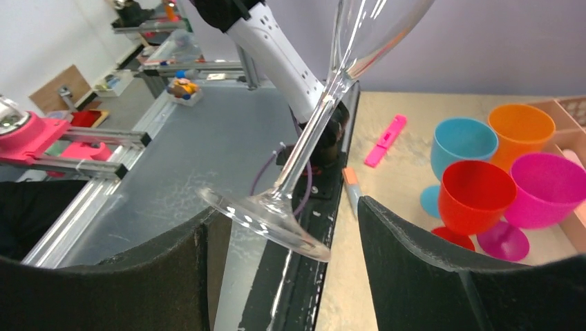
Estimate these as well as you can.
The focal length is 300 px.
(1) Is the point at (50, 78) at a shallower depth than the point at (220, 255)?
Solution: No
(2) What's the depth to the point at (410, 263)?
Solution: The point at (410, 263) sits about 8.1cm away.
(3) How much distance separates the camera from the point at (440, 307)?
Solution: Roughly 6.5cm.
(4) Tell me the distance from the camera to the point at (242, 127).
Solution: Looks like 75.9cm.
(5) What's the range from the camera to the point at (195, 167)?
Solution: 69.2cm or so.
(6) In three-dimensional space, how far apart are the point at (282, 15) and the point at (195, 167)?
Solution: Just about 42.9cm.
